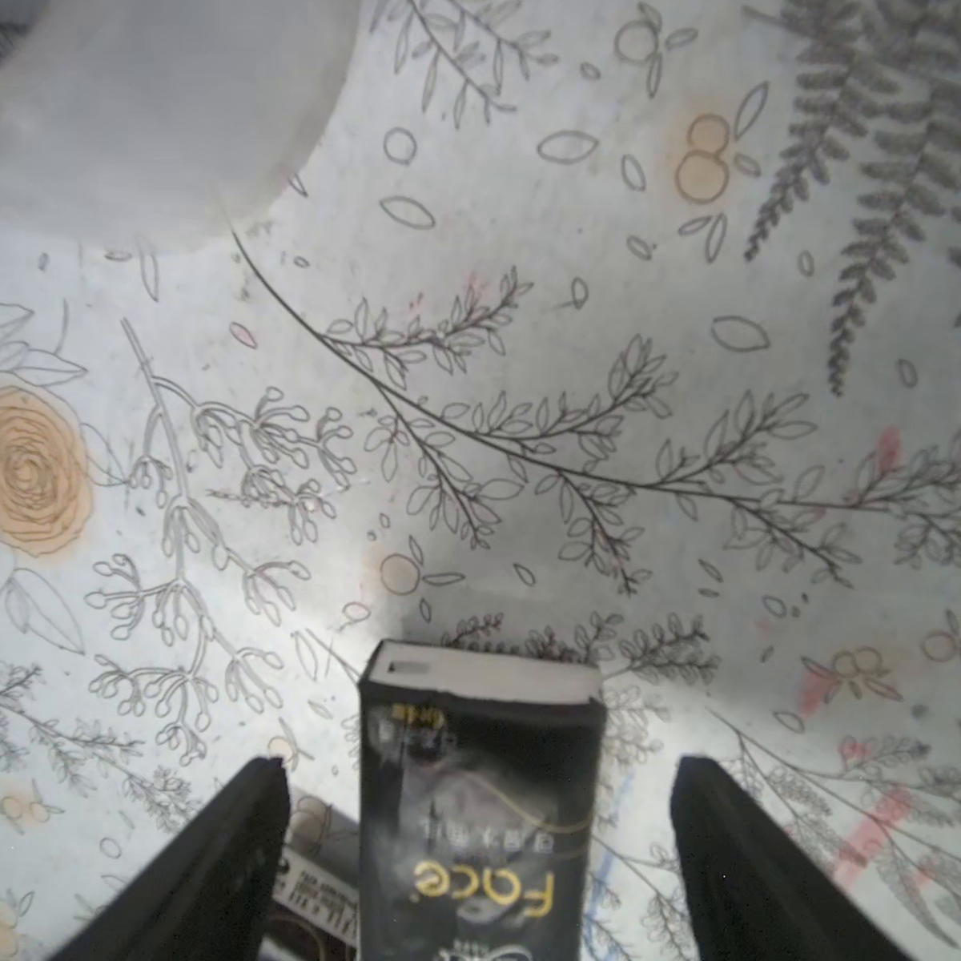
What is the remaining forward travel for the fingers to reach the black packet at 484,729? 0.6 cm
